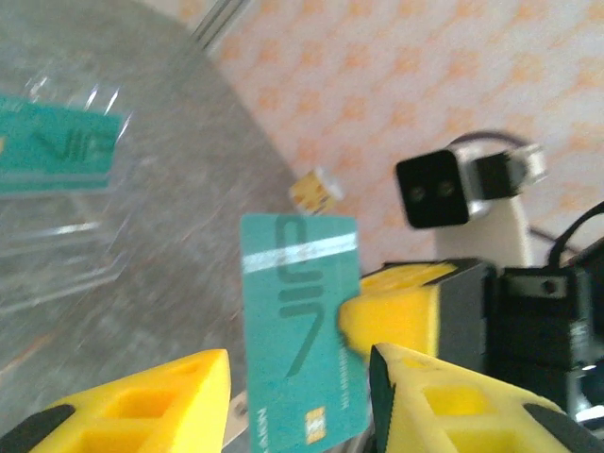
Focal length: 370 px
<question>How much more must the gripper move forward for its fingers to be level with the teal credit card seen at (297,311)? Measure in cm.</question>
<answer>3.5 cm</answer>
